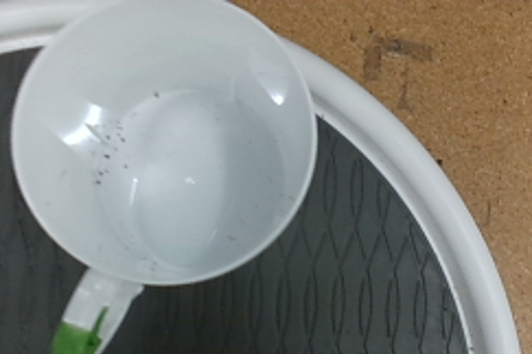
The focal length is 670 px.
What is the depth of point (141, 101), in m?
0.23
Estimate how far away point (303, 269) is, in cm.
24.3
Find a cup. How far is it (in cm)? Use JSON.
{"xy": [163, 125], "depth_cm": 23.2}
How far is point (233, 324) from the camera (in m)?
0.24
